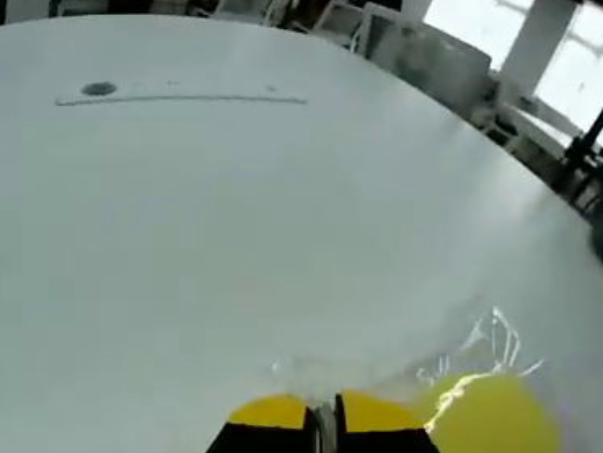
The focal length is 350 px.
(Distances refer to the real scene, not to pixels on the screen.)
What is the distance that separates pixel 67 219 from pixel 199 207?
8.3 centimetres

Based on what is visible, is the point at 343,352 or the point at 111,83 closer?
the point at 343,352

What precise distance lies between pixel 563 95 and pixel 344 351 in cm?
460.0

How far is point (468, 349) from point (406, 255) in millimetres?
80

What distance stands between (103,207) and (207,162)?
0.295 ft

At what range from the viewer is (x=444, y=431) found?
0.309 ft

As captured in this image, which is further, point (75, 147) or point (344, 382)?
point (75, 147)

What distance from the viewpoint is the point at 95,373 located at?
113 mm

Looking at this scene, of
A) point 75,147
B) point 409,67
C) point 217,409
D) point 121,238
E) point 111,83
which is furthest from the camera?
point 409,67

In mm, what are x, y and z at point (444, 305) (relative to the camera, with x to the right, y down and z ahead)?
(91, 51, 205)

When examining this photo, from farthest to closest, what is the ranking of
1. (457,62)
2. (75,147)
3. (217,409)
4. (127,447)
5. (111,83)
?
1. (457,62)
2. (111,83)
3. (75,147)
4. (217,409)
5. (127,447)

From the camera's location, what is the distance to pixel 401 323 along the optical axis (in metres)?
0.184

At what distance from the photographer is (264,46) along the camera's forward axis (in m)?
0.619

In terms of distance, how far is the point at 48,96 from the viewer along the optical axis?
0.839 feet

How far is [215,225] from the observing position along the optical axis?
20.0 cm

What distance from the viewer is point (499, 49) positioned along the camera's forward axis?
362.3 centimetres

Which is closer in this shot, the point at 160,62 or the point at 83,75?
the point at 83,75

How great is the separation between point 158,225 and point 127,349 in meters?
0.079

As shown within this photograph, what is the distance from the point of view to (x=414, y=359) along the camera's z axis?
0.166m

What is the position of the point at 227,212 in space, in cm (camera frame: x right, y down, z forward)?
(-4.6, -0.9, 21.2)

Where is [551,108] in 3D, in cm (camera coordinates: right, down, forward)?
(298.1, -144.8, 317.6)

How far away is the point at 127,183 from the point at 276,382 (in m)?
0.153

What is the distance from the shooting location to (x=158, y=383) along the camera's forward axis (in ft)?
0.395
